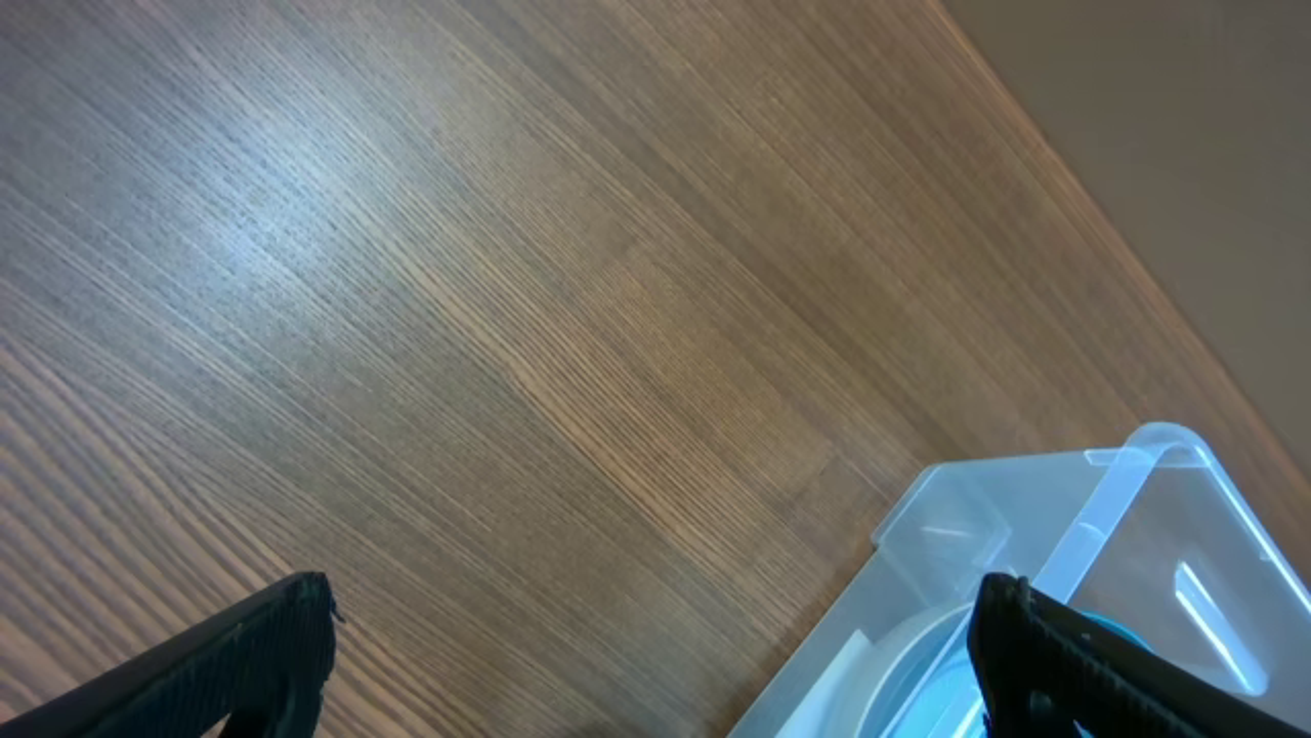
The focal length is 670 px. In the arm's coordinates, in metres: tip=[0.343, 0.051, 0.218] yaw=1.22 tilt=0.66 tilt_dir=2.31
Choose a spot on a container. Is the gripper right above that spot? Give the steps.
Container: pixel (867, 679)
Where the gripper would land: (486, 499)
Gap right in the image: about 0.185 m
Gap up in the image: about -0.090 m
Image right, in the arm's axes = (cos(yaw), sin(yaw)) = (cos(1.22), sin(1.22)) = (0.344, 0.939)
Image up, in the arm's axes = (-sin(yaw), cos(yaw)) = (-0.939, 0.344)
Move = gap right * image right + gap up * image up = 0.185 * (0.344, 0.939) + (-0.090) * (-0.939, 0.344) = (0.148, 0.143) m
Target = tip + move = (0.343, 0.051) + (0.148, 0.143) = (0.491, 0.194) m
Length of the move = sqrt(0.148^2 + 0.143^2) = 0.206 m
Lined up (within 0.02 m)? 0.206 >= 0.02, so no
